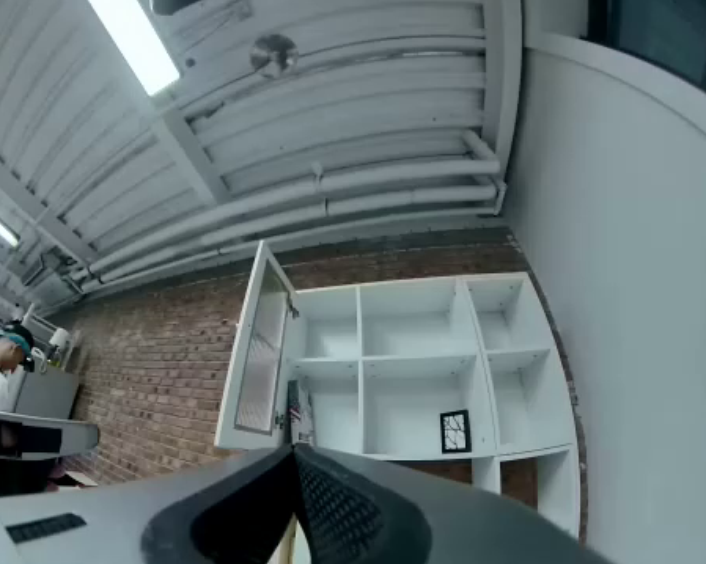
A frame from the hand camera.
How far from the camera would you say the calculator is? I don't see any calculator in this image.
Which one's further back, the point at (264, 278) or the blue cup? This image doesn't seem to have a blue cup in it.
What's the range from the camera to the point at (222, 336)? 1.218 metres.
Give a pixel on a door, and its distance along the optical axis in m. (260, 355), 0.620 metres
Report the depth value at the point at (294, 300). 0.957 metres.
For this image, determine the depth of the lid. I don't see any lid in this image.
